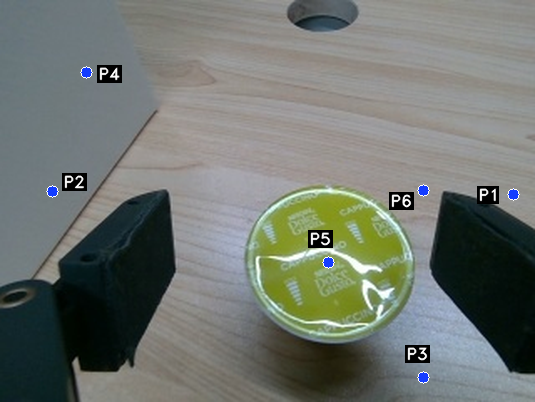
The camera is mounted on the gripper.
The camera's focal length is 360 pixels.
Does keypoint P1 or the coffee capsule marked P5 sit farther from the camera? Keypoint P1, it's more distant.
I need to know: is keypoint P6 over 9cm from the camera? Yes
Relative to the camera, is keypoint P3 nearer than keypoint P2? Yes
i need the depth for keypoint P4 It's about 15.5cm away.
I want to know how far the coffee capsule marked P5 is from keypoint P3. 5.7cm
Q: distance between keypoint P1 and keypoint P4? Somewhere around 19.6cm.
